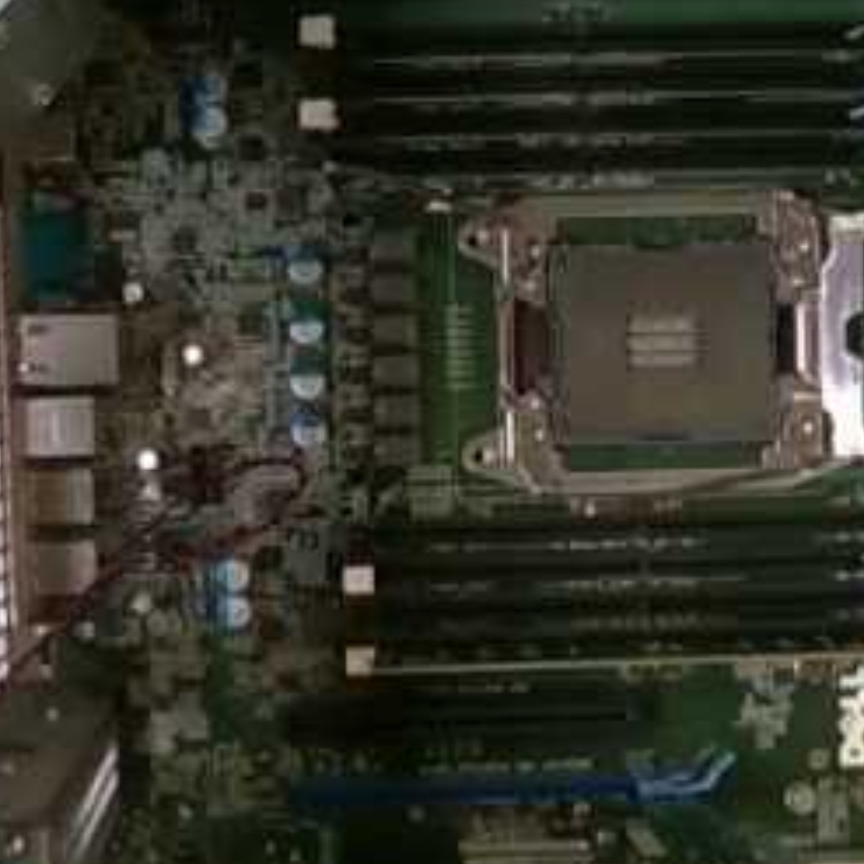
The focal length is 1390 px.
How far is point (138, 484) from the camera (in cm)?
35.0
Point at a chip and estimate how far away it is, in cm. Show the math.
Location: (666, 355)
Opposite edges: (555, 345), (775, 340)
Size in the image = √((775 − 555)² + (345 − 340)²) = 220 px
Physical size ≈ 5.6 cm
Distance from the camera = focal length × physical size ÷ size in the image = 1390 × 5.6 ÷ 220 = 35.4 cm
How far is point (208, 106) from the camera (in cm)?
35.1
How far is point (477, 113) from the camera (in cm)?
35.1
